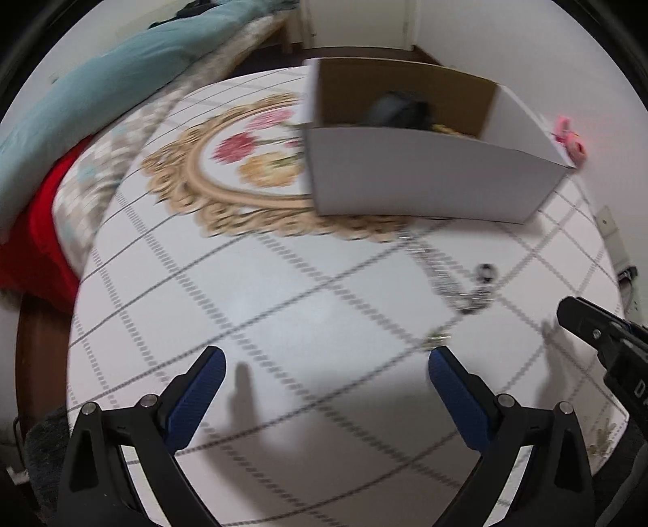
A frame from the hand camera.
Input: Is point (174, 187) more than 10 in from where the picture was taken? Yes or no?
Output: No.
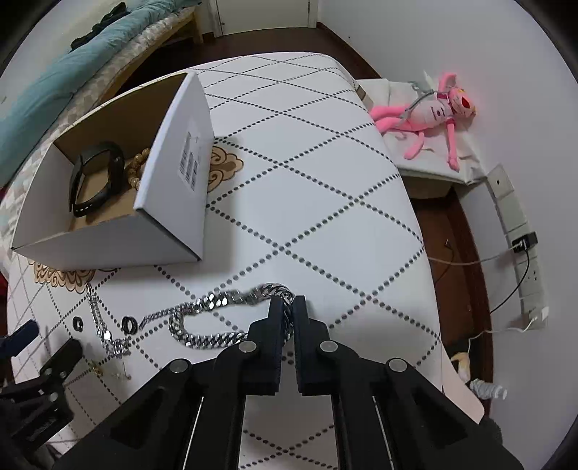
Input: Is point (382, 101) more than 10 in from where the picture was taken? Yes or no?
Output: Yes.
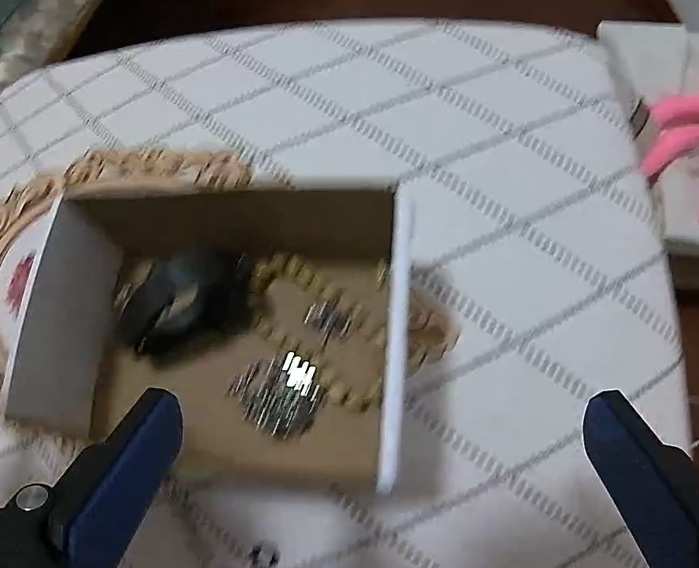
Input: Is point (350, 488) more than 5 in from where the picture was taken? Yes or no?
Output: Yes.
